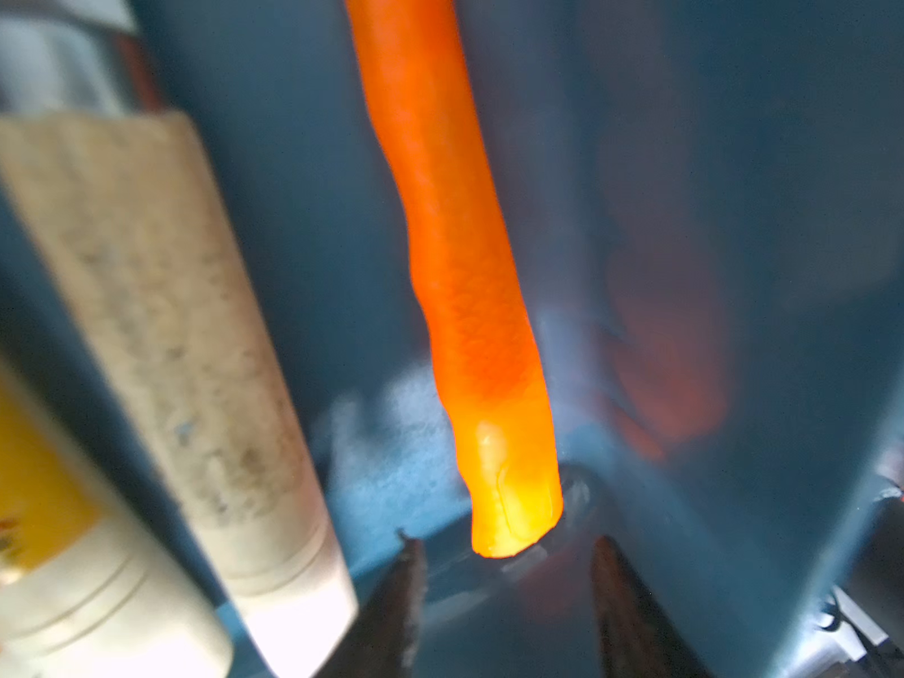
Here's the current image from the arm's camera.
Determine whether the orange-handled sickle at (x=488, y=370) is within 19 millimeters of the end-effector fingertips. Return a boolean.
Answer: False
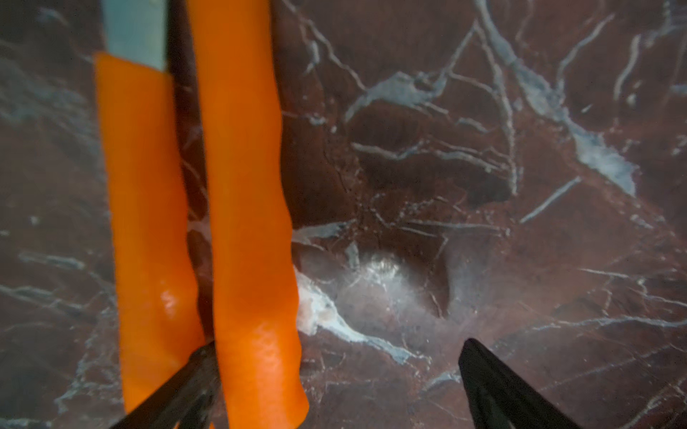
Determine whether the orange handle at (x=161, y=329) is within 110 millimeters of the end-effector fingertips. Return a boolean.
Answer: True
